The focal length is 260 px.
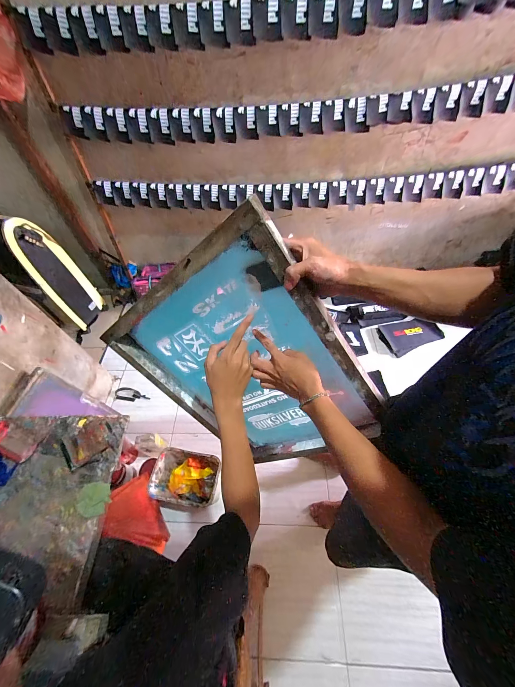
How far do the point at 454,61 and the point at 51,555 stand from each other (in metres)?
1.990

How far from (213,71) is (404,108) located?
30.81 inches

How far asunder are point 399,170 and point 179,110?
41.24 inches

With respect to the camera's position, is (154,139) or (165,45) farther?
(154,139)

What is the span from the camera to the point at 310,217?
155.3 cm

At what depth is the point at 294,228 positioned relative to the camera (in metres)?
1.607

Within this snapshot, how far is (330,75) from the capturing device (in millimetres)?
1064

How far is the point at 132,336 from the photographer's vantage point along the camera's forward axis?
1.969 ft

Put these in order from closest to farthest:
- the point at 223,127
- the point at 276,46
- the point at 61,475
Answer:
the point at 61,475 < the point at 276,46 < the point at 223,127

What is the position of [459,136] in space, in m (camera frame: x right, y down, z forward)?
(0.898, -0.914, 1.187)

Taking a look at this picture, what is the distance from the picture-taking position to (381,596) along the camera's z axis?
92.1 cm

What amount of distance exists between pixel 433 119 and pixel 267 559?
1.915 metres

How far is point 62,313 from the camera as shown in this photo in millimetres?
1567

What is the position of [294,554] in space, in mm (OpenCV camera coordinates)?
(151, 863, 1035)

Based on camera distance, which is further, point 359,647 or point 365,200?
point 365,200

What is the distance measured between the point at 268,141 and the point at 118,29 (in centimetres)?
60.7

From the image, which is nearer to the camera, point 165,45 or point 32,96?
point 165,45

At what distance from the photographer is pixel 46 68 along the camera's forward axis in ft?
3.137

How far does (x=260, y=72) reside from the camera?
1.064 metres

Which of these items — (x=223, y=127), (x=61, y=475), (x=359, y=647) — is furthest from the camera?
(x=223, y=127)

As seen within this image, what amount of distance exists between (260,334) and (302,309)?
0.110m

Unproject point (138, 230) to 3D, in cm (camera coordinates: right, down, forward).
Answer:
(-75.5, -71.1, 167.8)

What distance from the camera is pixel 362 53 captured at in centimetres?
100.4
